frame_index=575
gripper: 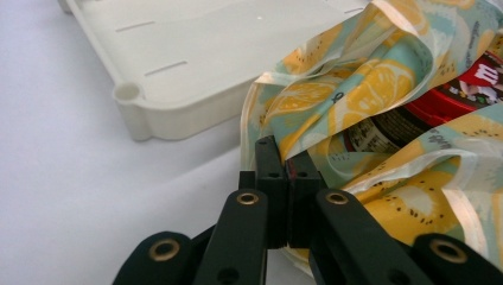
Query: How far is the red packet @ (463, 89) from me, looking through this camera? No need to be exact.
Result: 121 mm
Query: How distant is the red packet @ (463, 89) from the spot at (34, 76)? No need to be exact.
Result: 266 mm
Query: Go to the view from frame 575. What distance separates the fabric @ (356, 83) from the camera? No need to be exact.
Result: 93 mm
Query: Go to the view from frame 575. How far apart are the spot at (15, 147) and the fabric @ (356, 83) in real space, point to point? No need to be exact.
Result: 190 mm
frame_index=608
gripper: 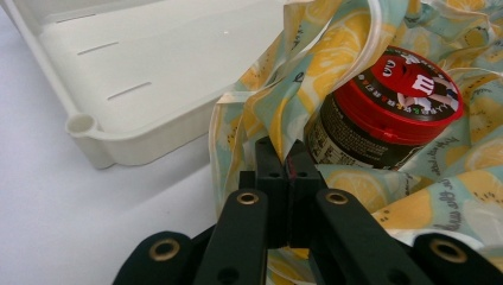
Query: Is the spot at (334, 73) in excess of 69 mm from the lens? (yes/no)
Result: yes
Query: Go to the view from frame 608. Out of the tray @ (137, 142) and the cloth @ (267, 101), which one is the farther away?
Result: the tray
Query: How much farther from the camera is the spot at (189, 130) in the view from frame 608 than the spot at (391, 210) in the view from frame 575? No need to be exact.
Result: 90 mm
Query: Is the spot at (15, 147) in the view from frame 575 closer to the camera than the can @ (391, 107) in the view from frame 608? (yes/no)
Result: no
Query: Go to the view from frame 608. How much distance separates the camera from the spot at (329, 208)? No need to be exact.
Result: 67 mm
